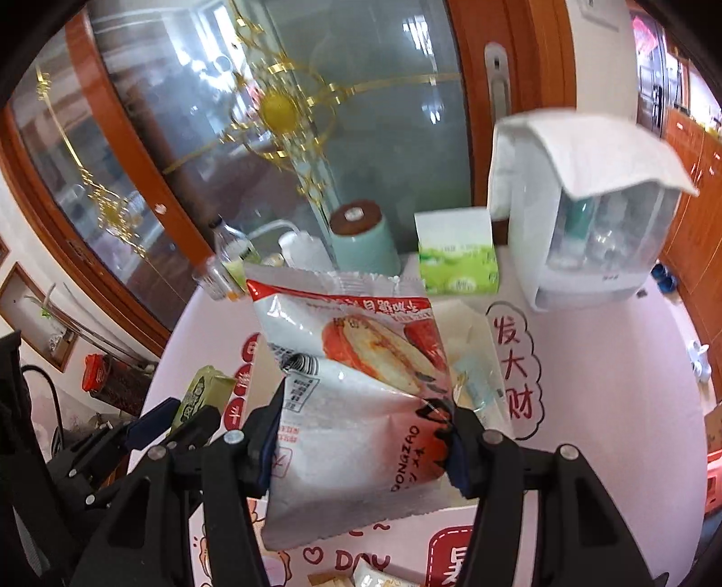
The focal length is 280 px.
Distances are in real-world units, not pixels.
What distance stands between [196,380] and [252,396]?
17.1cm

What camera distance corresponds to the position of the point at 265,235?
0.53 metres

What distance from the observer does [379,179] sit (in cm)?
44.7

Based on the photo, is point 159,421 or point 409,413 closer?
point 409,413

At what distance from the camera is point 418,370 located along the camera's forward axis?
10.1 centimetres

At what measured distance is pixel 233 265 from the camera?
48.8 cm

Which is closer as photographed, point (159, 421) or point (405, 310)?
point (405, 310)

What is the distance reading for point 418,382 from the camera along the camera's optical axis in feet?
0.32

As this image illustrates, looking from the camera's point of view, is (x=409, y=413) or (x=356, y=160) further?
(x=356, y=160)

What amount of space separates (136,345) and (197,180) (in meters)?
1.19

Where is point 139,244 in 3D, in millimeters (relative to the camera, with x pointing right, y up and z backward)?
(-686, 204, -626)

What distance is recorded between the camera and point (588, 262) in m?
0.27

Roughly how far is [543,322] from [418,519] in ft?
1.10

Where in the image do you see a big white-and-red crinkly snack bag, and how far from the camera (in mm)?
(356, 398), 91 mm

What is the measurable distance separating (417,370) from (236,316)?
53.4cm

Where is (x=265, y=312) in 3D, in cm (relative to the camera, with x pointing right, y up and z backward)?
(-3.6, -0.1, -9.8)

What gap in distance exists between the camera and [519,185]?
12.31 inches

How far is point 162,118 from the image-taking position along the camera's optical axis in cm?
32.1
